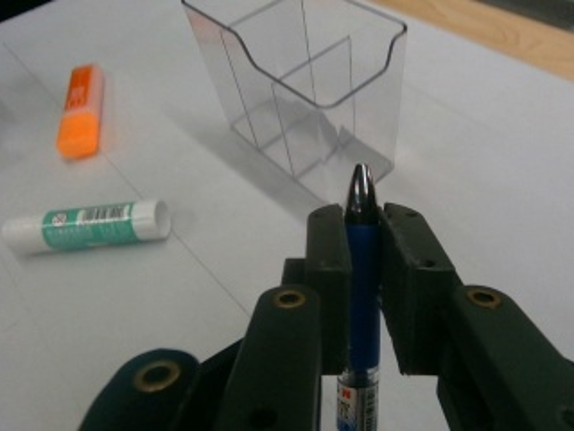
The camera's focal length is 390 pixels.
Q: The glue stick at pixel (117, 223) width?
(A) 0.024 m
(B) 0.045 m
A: A
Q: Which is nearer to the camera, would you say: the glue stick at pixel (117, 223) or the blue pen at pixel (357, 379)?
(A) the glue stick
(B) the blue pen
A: B
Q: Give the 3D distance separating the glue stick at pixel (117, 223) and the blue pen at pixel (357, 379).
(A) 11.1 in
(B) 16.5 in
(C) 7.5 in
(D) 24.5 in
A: C
